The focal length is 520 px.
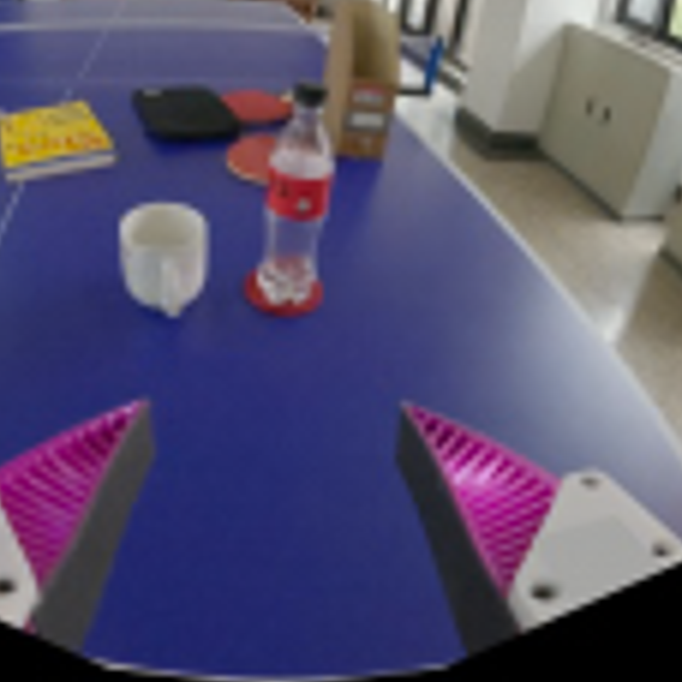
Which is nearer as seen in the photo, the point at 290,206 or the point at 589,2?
the point at 290,206

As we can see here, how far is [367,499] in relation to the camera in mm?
426

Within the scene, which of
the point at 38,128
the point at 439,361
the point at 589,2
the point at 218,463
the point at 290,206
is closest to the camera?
the point at 218,463

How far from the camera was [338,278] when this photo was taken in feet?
2.08

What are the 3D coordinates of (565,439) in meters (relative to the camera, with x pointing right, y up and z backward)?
(0.231, -0.113, -0.501)

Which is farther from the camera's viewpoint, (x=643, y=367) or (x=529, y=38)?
(x=529, y=38)

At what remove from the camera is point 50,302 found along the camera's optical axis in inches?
20.12

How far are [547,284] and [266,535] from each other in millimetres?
515

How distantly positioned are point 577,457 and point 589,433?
0.128ft

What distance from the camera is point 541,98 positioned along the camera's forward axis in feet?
9.74

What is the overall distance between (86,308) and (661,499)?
64.7 centimetres

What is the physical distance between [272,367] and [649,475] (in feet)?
1.38

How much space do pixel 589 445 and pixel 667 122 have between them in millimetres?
2580

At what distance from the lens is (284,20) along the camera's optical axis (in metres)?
1.78

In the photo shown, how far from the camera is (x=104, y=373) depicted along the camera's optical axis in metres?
0.46

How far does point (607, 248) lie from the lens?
2400mm

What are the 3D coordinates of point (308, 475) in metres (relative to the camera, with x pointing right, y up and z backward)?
(-0.025, -0.115, -0.435)

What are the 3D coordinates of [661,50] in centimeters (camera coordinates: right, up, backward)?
(241.2, 185.5, -279.8)

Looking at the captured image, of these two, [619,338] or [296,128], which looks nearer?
[296,128]

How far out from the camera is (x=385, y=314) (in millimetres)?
602

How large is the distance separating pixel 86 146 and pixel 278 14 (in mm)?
1551

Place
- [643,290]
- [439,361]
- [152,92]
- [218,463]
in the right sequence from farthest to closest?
1. [643,290]
2. [152,92]
3. [439,361]
4. [218,463]

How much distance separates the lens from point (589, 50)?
2.52 m
